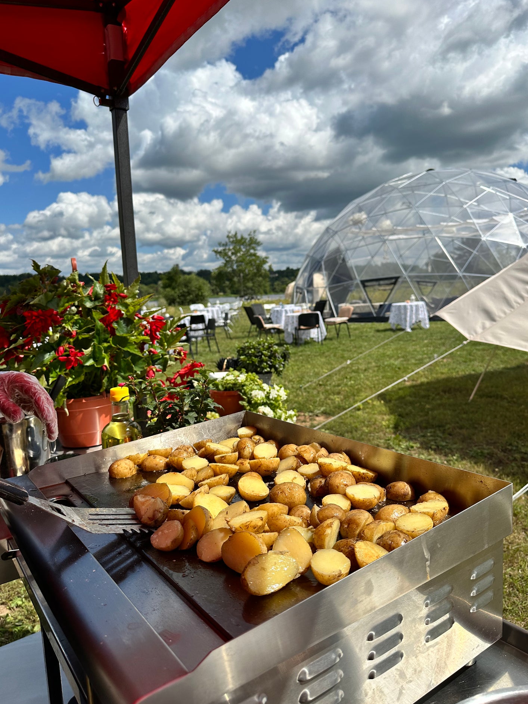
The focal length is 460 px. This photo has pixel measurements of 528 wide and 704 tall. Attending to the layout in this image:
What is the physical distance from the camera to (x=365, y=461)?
114 centimetres

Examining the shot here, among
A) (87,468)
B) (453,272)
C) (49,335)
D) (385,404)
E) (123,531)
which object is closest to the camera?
(123,531)

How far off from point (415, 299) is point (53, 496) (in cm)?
1554

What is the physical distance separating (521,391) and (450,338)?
5157mm

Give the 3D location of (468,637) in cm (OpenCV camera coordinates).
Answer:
(35, 49, 80)

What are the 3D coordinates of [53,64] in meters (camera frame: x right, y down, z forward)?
(-1.12, -1.53, 2.44)

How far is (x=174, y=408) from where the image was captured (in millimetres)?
1688

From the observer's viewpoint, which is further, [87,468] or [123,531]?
[87,468]

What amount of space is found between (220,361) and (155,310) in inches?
44.3

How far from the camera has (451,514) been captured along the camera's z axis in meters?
0.92

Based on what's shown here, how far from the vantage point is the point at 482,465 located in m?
4.13

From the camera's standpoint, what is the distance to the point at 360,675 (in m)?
0.66

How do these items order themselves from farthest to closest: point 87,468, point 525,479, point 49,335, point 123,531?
point 525,479
point 49,335
point 87,468
point 123,531

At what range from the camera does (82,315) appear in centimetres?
196

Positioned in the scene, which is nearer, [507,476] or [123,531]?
[123,531]

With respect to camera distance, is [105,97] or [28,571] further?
[105,97]

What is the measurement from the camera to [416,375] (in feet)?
26.3

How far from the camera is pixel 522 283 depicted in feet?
12.0

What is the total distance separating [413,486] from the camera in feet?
3.36

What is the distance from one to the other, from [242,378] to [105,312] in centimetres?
71

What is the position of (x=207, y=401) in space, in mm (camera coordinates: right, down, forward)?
(-210, 184, 1707)

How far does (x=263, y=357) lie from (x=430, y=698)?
7.80 feet

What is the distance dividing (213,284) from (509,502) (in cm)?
4164
